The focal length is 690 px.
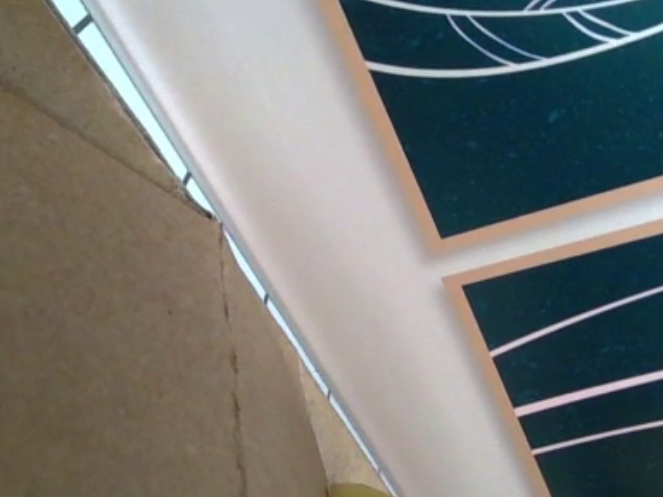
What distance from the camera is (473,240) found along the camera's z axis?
1.515 feet

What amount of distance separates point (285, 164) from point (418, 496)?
36.8 cm

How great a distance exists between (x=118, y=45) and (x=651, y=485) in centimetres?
55.9

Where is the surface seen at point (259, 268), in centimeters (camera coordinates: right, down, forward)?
(-5.1, 1.4, 48.1)

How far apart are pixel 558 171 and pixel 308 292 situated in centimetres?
18.9

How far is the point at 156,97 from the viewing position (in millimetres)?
398

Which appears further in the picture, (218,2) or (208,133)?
(208,133)

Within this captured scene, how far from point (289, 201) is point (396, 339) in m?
0.143

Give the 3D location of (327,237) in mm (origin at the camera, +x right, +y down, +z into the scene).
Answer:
(-3, -7, 470)

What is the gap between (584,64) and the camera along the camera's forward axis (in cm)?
38.5

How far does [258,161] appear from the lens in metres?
0.438

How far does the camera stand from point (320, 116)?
0.417m

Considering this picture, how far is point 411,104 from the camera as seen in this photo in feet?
1.338

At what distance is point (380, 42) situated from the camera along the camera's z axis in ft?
1.271

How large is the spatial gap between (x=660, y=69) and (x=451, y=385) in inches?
10.96

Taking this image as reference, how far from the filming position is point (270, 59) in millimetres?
399

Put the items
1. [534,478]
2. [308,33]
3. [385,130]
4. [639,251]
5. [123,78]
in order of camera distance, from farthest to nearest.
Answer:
1. [534,478]
2. [639,251]
3. [385,130]
4. [308,33]
5. [123,78]

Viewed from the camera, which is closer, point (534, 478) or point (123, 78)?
point (123, 78)

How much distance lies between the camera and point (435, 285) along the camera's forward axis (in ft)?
1.601

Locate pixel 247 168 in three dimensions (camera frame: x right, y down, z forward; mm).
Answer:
(-54, -51, 440)

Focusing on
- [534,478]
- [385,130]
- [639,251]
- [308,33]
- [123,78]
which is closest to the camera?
[123,78]

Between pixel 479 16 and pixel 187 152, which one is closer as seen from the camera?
pixel 479 16

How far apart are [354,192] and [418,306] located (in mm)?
107
